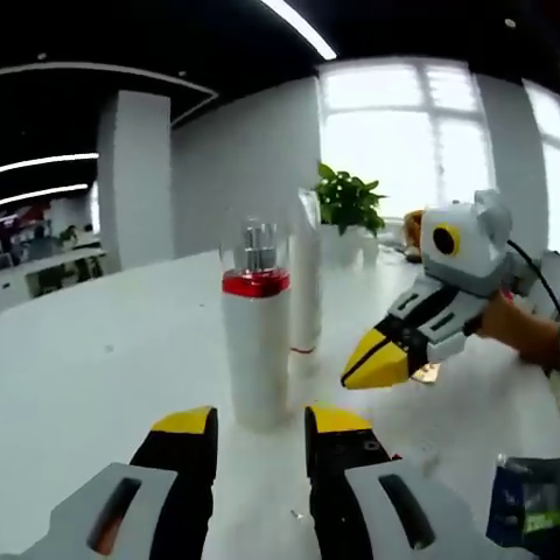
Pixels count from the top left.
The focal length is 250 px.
If a depth image from this camera shows near things brighter, would the white bottle at 257,274 appear brighter than the potted plant?
=> yes
Rebuilding this photo as paper cutout layers, should the white bottle at 257,274 be placed in front of the potted plant?
=> yes
Suppose the white bottle at 257,274 gets towed away from the potted plant. Which side of the white bottle at 257,274 is at the back, right or left?
=> right
If the potted plant and the white bottle at 257,274 swapped places, which way would the white bottle at 257,274 have to move across the image, right or left?
=> right
